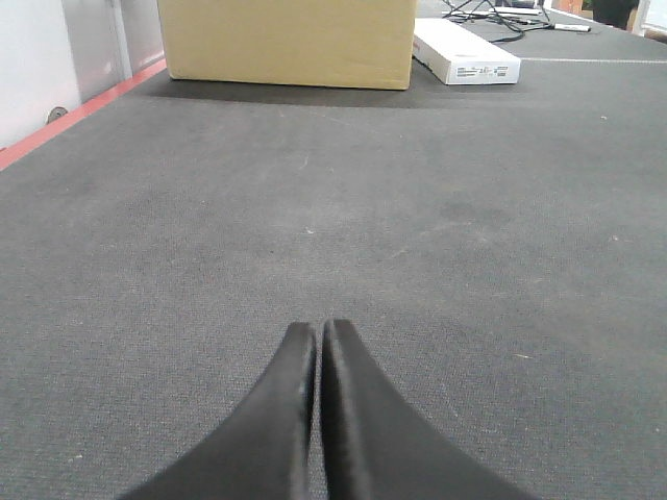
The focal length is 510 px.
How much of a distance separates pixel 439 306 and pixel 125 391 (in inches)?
8.66

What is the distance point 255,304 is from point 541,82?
86.3 cm

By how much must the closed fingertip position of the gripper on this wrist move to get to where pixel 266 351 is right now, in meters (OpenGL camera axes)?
(-0.037, -0.051, -0.217)

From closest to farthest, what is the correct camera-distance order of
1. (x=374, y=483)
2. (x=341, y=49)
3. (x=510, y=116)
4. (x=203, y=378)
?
(x=374, y=483) < (x=203, y=378) < (x=510, y=116) < (x=341, y=49)

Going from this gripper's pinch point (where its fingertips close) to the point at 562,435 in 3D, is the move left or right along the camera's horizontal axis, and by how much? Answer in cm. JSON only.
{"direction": "right", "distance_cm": 13.1}

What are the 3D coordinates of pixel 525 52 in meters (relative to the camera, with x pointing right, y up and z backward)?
(0.502, 0.433, -1.283)

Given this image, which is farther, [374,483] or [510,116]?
[510,116]

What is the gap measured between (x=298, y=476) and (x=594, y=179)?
2.050ft

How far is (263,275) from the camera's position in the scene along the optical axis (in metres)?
0.416

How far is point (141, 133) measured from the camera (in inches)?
28.58

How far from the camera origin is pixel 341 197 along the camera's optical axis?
54.9 cm

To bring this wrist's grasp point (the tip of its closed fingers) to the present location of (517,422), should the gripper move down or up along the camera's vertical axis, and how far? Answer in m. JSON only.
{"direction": "down", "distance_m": 0.080}

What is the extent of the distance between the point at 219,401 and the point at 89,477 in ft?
0.244

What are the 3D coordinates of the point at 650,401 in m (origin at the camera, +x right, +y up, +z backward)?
(0.194, -0.103, -0.307)

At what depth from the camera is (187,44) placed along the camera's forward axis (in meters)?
0.953

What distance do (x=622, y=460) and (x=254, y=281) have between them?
263mm

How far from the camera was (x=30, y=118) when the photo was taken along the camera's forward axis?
2.584 ft

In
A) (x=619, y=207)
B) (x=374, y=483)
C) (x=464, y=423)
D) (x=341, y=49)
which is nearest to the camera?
(x=374, y=483)

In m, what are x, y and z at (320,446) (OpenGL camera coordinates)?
(-0.001, -0.115, -0.273)

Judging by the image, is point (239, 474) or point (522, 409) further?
point (522, 409)

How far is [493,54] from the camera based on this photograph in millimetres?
1021

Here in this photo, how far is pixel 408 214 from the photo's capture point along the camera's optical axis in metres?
0.517

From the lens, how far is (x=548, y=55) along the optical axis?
1259 millimetres

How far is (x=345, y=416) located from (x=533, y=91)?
39.23 inches

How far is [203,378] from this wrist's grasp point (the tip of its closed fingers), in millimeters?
219

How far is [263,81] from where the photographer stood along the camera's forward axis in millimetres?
970

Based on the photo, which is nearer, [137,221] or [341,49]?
[137,221]
